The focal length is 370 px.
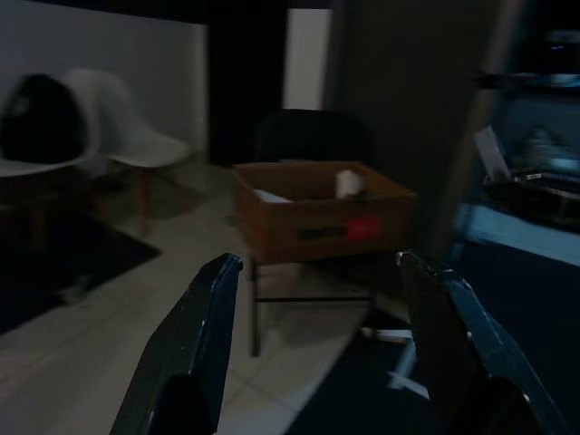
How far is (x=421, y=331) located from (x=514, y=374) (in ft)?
0.09

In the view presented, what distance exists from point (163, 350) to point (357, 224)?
0.93 meters

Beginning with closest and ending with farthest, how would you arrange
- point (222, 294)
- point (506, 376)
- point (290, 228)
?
point (506, 376), point (222, 294), point (290, 228)

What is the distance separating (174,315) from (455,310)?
5.9 centimetres

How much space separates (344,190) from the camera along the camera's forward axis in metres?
1.17

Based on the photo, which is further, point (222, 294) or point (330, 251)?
point (330, 251)

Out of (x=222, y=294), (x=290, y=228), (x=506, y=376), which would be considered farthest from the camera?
(x=290, y=228)

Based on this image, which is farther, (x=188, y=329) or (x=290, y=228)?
(x=290, y=228)

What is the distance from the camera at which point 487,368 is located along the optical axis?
6.6 cm

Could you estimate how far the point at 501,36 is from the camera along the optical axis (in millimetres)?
1041

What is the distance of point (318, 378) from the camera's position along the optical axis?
3.520 ft

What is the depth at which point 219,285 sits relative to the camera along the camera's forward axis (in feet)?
0.28

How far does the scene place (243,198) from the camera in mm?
1060

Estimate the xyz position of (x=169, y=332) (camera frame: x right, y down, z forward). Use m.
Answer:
(-0.025, 0.024, 0.074)

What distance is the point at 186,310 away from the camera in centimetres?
7.9

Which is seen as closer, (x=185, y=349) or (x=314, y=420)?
(x=185, y=349)

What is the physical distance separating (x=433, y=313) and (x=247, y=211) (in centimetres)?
95.8

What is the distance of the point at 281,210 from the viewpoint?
35.04 inches

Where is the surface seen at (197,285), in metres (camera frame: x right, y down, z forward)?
(-0.022, 0.017, 0.086)

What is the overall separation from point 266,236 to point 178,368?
84.9cm

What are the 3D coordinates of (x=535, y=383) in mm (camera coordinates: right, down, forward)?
(41, 29, 63)

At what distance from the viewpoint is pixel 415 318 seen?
94mm

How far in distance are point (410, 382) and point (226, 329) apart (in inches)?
44.76
